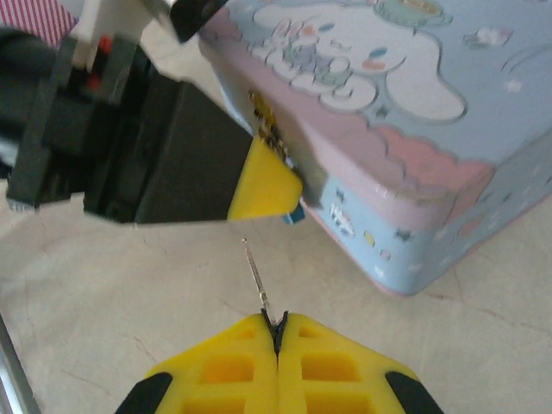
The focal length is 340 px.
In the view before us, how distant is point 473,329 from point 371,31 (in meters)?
0.150

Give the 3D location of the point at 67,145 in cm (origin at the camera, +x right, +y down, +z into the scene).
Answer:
(-6.6, -2.0, 10.8)

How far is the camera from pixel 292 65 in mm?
144

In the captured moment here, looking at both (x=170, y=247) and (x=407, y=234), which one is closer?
(x=407, y=234)

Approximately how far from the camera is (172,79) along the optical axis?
133mm

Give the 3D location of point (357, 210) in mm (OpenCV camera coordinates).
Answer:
(32, 1, 127)

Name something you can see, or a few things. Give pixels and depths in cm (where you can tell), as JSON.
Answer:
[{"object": "key", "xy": [256, 279]}, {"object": "padlock", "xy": [294, 216], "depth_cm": 17.4}, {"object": "tin", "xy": [405, 128], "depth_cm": 10.9}]

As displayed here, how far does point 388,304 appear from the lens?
0.616 ft

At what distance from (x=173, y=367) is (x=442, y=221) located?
3.35 inches

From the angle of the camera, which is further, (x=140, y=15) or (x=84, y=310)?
(x=84, y=310)

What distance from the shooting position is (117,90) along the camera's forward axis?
0.371 ft

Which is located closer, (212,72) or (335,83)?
(335,83)

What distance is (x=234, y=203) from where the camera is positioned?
0.461ft

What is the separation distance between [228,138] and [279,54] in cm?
4.8

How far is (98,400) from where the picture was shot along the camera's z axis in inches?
9.54

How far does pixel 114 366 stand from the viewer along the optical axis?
9.78 inches

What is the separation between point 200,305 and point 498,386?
0.579 feet

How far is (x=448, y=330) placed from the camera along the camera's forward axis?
17.1 cm
